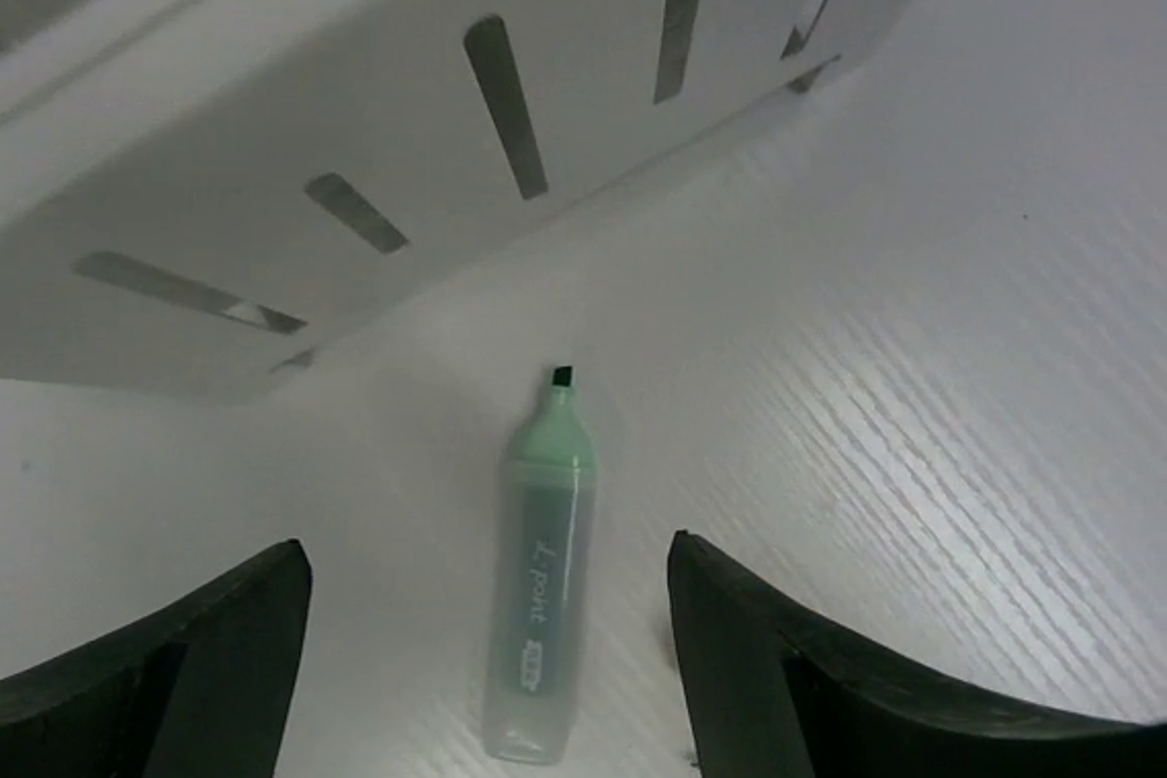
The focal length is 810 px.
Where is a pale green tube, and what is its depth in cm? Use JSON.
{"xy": [549, 473], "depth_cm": 21.0}
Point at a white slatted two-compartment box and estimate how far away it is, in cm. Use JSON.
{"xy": [150, 173], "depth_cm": 10.0}
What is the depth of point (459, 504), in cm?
21.8
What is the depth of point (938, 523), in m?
0.21
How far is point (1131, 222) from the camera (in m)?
0.20
